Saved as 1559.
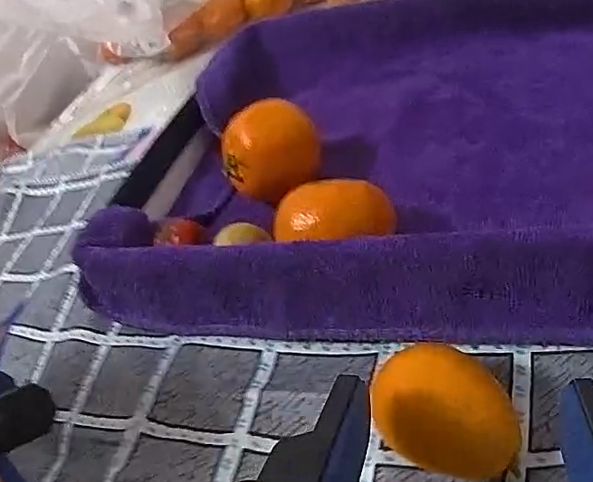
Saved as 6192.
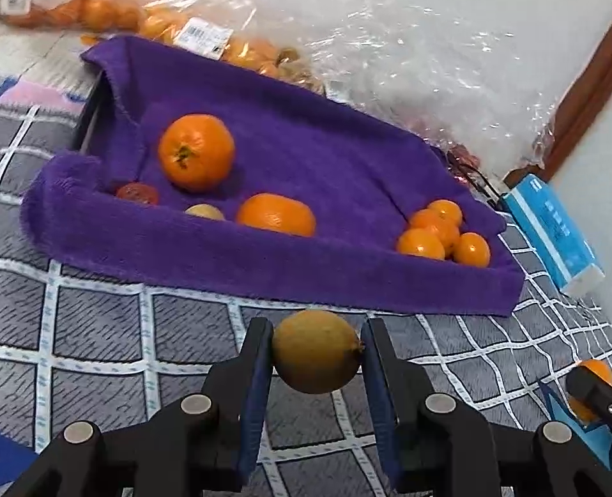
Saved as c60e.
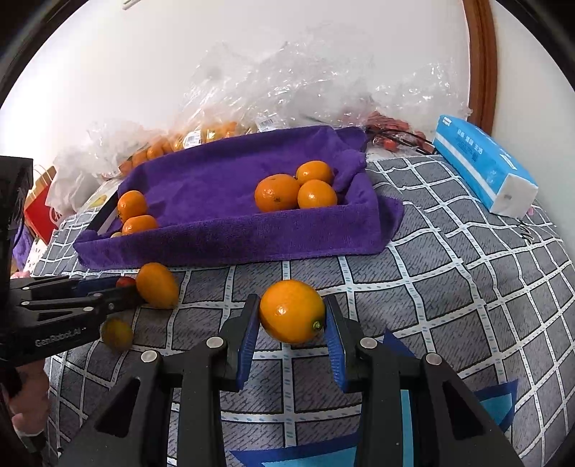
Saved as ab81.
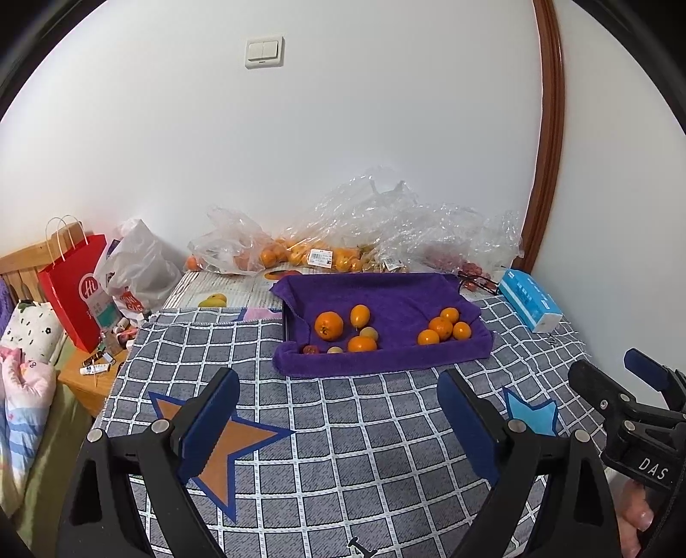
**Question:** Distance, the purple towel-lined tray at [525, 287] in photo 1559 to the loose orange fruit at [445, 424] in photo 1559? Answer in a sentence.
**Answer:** The Euclidean distance from the purple towel-lined tray at [525, 287] in photo 1559 to the loose orange fruit at [445, 424] in photo 1559 measures 0.05m.

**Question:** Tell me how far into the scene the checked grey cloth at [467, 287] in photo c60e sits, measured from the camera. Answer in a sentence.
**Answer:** The distance from the camera to the checked grey cloth at [467, 287] in photo c60e is 0.11m.

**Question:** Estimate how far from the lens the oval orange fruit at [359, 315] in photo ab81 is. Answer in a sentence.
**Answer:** The oval orange fruit at [359, 315] in photo ab81 sits 0.42m from the camera.

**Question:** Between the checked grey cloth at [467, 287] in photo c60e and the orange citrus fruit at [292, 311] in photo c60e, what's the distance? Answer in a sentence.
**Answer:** In the real scene, the checked grey cloth at [467, 287] in photo c60e and the orange citrus fruit at [292, 311] in photo c60e are separated by 0.12m, point to point.

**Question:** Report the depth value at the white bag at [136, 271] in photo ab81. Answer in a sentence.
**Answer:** The distance between the lens and the white bag at [136, 271] in photo ab81 is 0.49m.

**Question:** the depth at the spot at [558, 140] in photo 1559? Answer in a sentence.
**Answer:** The distance between the lens and the spot at [558, 140] in photo 1559 is 0.21m.

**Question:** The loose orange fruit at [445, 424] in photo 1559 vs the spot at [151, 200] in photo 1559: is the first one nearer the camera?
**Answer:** yes

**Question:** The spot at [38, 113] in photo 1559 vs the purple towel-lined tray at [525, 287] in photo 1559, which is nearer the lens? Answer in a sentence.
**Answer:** Comparing the spot at [38, 113] in photo 1559 with the purple towel-lined tray at [525, 287] in photo 1559, the nearer to the camera is the purple towel-lined tray at [525, 287] in photo 1559.

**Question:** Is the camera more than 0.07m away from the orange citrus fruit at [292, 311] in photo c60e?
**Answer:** yes

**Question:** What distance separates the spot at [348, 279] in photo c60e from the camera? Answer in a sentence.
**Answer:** The distance between the lens and the spot at [348, 279] in photo c60e is 0.15m.

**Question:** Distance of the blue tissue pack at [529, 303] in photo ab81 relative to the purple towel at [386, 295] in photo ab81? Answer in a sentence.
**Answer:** The 3D distance between the purple towel at [386, 295] in photo ab81 and the blue tissue pack at [529, 303] in photo ab81 comes to 0.31m.

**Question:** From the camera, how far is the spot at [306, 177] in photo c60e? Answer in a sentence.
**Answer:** The distance from the camera to the spot at [306, 177] in photo c60e comes out to 0.21m.

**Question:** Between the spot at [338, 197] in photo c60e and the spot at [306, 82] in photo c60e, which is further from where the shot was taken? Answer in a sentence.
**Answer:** Between the spot at [306, 82] in photo c60e and the spot at [338, 197] in photo c60e, the one lying at greater depth is the spot at [306, 82] in photo c60e.

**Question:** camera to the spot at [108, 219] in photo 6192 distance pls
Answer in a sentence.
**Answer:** The camera is separated from the spot at [108, 219] in photo 6192 by 0.14m.

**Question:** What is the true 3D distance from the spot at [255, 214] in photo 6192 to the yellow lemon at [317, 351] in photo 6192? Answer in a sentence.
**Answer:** The distance from the spot at [255, 214] in photo 6192 to the yellow lemon at [317, 351] in photo 6192 is 0.10m.

